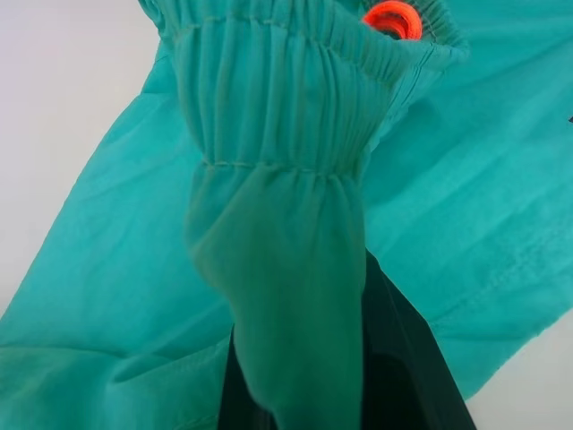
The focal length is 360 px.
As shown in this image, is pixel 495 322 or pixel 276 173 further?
pixel 495 322

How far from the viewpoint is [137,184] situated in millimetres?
164

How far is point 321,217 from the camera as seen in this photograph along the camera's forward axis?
2.57 inches

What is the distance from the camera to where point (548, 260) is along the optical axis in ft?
0.44

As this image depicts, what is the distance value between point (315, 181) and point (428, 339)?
1.42 inches

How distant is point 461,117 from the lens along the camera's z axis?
14.2 cm

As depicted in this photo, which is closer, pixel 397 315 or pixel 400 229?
pixel 397 315

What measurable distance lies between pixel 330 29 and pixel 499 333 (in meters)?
0.14

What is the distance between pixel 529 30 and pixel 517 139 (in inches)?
1.78

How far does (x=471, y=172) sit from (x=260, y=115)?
0.11 m

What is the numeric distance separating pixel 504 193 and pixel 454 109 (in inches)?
1.54

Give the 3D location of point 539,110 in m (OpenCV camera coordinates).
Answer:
(0.101, -0.043, 0.139)

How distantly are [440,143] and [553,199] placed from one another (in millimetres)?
49

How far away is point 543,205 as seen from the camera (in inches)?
5.41

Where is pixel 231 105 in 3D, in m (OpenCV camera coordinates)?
(-0.010, -0.021, 0.065)

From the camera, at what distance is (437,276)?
14.2 centimetres

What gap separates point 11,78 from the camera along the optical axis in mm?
250

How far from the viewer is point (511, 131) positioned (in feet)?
0.46

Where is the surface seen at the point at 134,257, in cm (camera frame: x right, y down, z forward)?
(-7.1, 1.9, 16.3)

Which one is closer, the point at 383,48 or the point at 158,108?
the point at 383,48

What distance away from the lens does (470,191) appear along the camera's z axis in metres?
0.14
